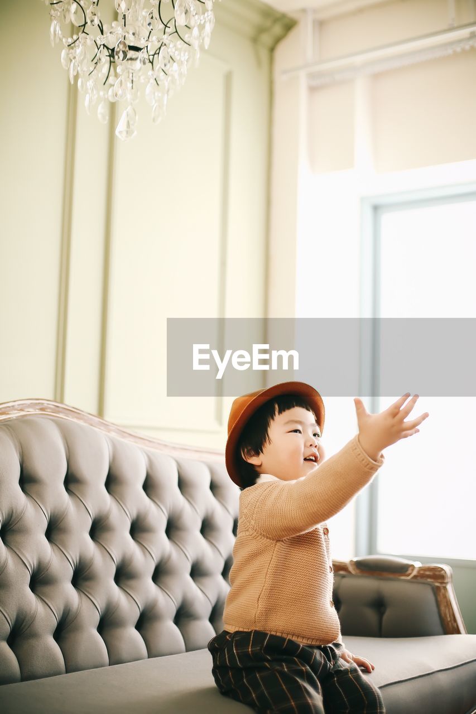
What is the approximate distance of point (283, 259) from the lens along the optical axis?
12.4 feet

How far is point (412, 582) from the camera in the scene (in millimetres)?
2561

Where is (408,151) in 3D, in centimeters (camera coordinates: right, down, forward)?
(81, -98, 368)

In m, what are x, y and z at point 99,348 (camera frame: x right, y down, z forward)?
(-0.52, -0.03, 2.90)

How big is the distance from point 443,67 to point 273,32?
0.86 m

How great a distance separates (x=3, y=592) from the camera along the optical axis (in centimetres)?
185

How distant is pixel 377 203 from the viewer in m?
4.12

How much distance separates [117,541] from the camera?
2189 millimetres

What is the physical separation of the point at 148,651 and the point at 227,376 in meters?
1.53

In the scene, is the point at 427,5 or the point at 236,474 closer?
the point at 236,474

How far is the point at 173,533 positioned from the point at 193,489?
169mm

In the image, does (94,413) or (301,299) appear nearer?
(94,413)

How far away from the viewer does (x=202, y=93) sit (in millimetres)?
3475

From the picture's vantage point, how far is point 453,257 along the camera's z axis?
3896 millimetres

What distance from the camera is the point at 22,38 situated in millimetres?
2660

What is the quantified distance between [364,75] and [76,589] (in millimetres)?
2762

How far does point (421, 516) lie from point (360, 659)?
207 cm

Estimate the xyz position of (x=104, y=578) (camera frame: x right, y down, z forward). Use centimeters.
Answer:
(-37, 61, 211)

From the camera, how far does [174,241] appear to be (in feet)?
10.7

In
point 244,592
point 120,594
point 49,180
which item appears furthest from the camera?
point 49,180

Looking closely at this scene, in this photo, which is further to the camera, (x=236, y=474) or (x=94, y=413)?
(x=94, y=413)

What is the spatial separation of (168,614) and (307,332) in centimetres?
181

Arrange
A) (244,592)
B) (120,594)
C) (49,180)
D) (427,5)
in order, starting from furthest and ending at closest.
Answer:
1. (427,5)
2. (49,180)
3. (120,594)
4. (244,592)
